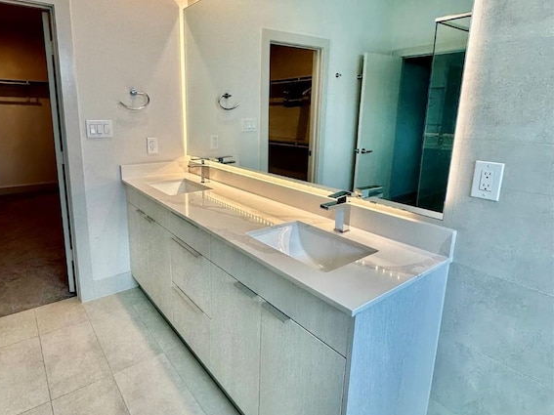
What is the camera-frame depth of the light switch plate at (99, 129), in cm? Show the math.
Edges: (85, 128), (113, 128)
Physical span parallel to the image plane ≈ 17.9 cm
Apparent span = 113 - 85 = 28 px
Focal length ≈ 330 px
Distance from the camera = focal length × physical span / apparent span = 330 × 17.9 / 28 = 211.0 cm
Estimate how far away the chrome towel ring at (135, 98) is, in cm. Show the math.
Edges: (144, 91), (128, 110)
Physical span parallel to the image plane ≈ 17.2 cm
Apparent span = √((144 - 128)² + (110 - 91)²) = 25 px
Distance from the camera = focal length × physical span / apparent span = 330 × 17.2 / 25 = 227.0 cm
